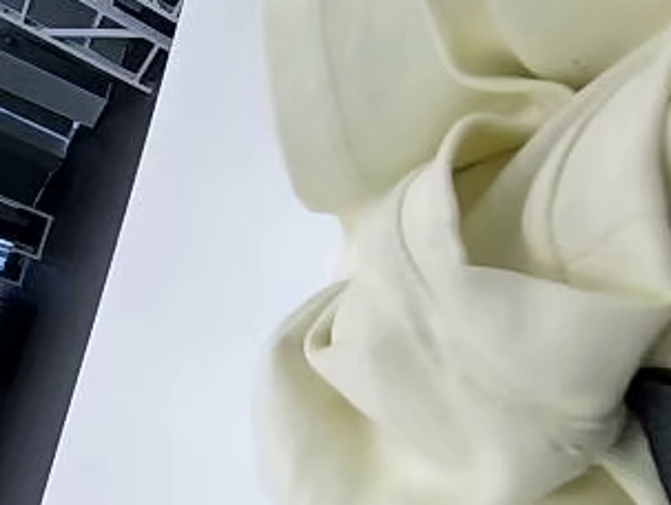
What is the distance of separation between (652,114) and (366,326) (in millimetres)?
52

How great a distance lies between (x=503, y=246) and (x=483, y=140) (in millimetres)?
26

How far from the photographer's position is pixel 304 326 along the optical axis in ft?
0.487

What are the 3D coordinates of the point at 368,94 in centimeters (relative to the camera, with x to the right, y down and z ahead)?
(0.7, -3.3, 15.4)

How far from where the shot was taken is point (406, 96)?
0.491ft

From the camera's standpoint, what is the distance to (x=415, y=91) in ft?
0.488

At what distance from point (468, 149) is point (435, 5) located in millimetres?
34

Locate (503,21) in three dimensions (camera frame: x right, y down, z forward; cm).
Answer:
(3.2, -4.2, 13.5)

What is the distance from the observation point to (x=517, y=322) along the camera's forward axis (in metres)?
0.092

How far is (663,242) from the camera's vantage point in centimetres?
9.1

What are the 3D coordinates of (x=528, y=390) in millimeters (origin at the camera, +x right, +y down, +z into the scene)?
(27, 19, 92)

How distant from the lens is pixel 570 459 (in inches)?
3.73

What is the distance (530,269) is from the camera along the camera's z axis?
102 mm

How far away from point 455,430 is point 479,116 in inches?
2.25

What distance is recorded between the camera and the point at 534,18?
0.436 feet

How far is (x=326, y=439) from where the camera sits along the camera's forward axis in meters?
0.132

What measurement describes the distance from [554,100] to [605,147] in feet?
0.105
